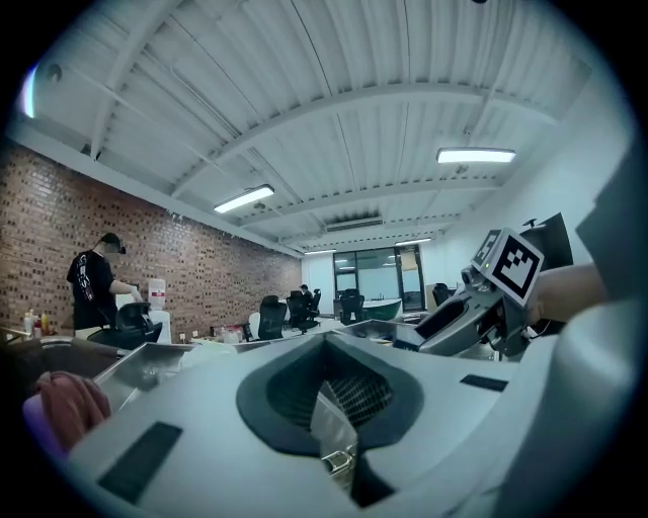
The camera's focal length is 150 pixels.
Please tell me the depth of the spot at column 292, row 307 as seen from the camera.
4.53 m
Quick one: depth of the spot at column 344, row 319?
4.00 m
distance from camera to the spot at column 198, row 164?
2.05 m
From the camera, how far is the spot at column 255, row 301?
5.01 m
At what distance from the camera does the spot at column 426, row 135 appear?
1.83 m
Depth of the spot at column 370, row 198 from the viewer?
3.41 m
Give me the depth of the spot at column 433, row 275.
5.05 m
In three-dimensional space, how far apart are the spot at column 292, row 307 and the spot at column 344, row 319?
1.65 m
